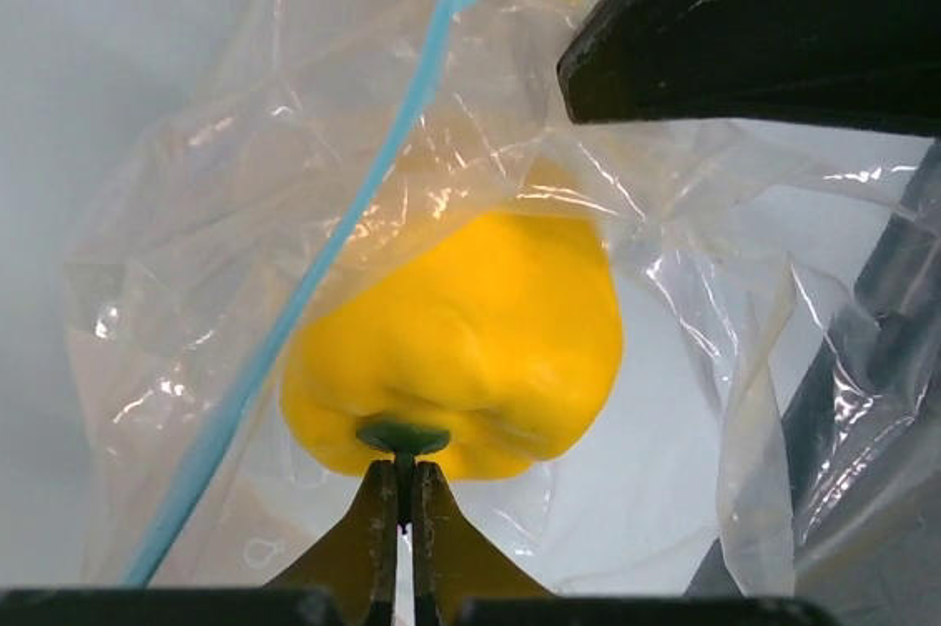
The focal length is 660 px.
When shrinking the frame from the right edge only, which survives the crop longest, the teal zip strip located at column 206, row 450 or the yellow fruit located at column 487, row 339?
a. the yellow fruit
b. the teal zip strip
b
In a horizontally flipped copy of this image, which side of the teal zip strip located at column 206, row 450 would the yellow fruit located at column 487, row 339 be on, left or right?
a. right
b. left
b
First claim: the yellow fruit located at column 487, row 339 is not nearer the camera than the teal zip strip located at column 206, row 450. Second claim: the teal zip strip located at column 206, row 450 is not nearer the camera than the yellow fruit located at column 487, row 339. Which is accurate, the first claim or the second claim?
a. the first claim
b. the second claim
b
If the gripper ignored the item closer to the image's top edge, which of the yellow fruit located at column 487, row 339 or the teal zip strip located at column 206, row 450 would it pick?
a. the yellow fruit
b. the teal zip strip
b
